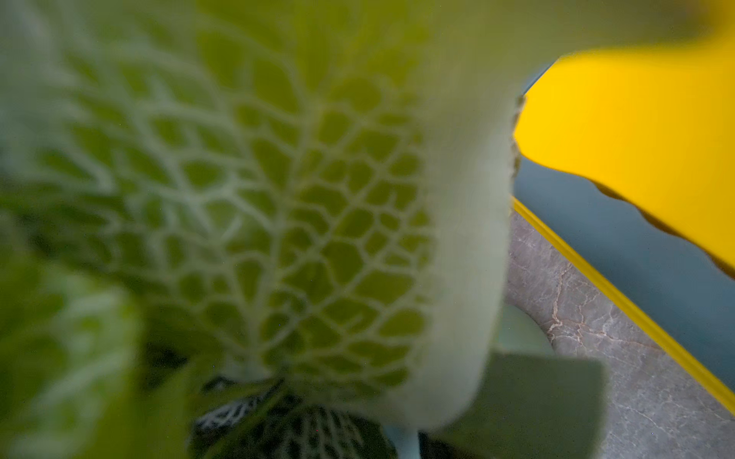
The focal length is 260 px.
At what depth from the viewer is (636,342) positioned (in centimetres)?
19.1

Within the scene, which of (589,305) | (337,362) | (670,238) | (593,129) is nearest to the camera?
(337,362)

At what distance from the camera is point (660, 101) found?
9.9cm

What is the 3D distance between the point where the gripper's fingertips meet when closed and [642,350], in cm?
21.8

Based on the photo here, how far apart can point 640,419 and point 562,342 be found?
0.187 ft

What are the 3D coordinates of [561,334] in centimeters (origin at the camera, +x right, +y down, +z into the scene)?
(16.2, 8.9, 22.3)

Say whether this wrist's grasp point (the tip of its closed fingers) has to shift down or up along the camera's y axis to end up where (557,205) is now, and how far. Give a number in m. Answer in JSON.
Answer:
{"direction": "up", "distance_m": 0.058}

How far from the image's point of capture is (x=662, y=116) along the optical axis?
0.097 metres

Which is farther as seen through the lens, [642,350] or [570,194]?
[642,350]

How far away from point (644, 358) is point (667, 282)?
0.155m

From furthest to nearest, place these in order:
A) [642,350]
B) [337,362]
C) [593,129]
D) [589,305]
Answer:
[589,305], [642,350], [593,129], [337,362]

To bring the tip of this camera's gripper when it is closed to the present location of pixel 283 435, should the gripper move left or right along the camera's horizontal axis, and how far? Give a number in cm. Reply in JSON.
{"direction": "left", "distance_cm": 2.0}

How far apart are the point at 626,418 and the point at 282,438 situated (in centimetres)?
25.3

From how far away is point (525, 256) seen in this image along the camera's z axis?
261mm

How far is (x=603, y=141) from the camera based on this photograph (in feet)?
0.349

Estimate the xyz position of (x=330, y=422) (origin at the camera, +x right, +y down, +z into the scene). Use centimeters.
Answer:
(-0.9, 4.2, 5.8)

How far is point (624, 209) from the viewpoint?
0.098 meters

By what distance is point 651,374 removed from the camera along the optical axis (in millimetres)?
182

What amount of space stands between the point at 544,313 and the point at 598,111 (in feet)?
0.607

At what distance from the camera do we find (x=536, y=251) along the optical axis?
0.255m

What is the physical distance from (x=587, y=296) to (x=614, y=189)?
0.528 ft

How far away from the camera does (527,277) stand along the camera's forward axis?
25.4 cm

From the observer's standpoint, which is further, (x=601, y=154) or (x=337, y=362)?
(x=601, y=154)

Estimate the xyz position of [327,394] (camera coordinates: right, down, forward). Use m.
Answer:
(-0.009, 0.032, 0.052)

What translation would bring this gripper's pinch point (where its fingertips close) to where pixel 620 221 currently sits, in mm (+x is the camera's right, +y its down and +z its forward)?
(93, -51, 3)
